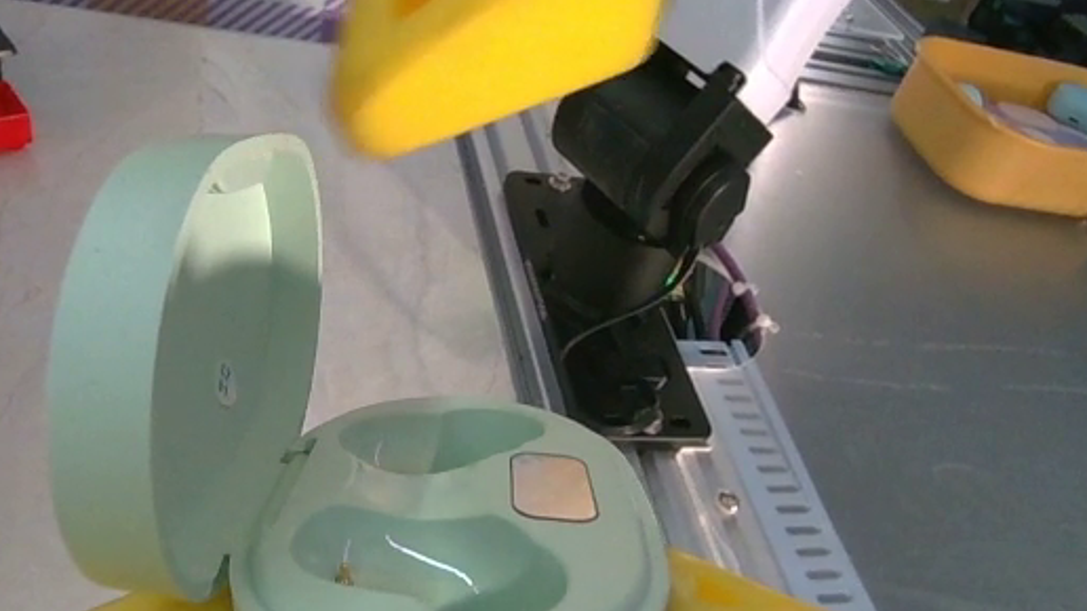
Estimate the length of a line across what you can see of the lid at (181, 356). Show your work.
Physical span ≈ 3.6 cm
Endpoints: (153, 590), (209, 138)
Apparent span = sqrt((209 - 153)^2 + (590 - 138)^2) = 455 px
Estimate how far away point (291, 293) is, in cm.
10.4
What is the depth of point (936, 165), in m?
0.643
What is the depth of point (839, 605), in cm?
35.9
